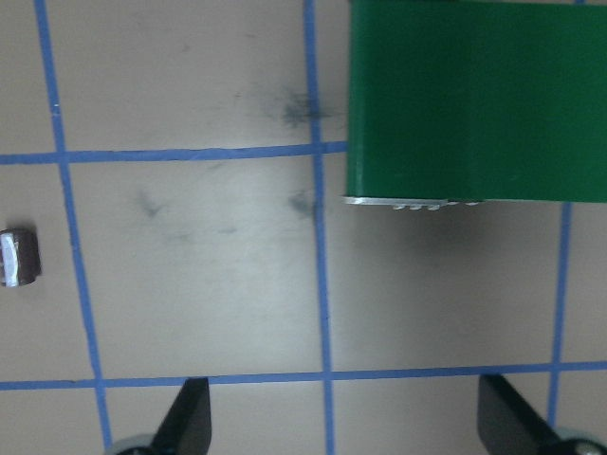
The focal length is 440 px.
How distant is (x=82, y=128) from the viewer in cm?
40.4

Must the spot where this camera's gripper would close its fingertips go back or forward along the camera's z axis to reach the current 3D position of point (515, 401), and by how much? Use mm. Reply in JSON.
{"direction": "back", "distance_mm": 36}

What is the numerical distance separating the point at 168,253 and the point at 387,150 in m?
0.232

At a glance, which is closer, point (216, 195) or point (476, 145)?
point (476, 145)

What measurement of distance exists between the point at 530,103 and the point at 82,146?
1.269ft

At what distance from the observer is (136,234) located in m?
0.423

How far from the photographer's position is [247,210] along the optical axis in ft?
1.373

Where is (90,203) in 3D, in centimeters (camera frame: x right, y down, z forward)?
(-20.7, -2.2, 41.7)

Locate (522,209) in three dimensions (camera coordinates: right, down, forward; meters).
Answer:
(0.205, -0.016, 0.419)

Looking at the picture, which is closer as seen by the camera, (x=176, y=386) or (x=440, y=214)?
(x=440, y=214)

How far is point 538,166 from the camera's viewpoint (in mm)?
339

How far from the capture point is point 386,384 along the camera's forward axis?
17.88 inches

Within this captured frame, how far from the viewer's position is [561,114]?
1.095ft

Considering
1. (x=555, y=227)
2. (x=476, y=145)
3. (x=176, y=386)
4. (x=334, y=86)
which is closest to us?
(x=476, y=145)

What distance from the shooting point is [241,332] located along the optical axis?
0.443 m

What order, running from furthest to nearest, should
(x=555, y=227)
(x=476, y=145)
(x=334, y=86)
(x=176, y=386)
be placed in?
(x=176, y=386), (x=555, y=227), (x=334, y=86), (x=476, y=145)

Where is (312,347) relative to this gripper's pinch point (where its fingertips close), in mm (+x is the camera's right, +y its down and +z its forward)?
(-7, 64, 286)

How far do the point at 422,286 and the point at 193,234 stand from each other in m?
0.230

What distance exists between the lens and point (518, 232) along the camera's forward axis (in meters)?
0.424

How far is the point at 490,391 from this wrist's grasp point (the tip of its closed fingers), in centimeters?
5.2

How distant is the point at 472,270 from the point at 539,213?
0.082 metres

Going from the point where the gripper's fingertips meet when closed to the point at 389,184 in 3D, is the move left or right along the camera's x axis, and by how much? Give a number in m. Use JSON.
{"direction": "right", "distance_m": 0.051}

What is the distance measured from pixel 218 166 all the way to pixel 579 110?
302 mm

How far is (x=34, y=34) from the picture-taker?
38.9 centimetres

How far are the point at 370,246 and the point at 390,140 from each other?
124 mm

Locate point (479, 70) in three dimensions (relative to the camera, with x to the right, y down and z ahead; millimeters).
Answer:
(129, -117, 329)

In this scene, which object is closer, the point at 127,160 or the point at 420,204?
the point at 420,204
